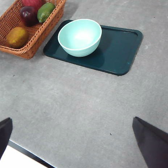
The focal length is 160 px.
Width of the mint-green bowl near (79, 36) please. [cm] About 11.6 centimetres.
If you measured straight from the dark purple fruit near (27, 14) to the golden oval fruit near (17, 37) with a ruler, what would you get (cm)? About 9.9 centimetres.
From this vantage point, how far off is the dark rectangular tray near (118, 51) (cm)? About 45.6 centimetres.
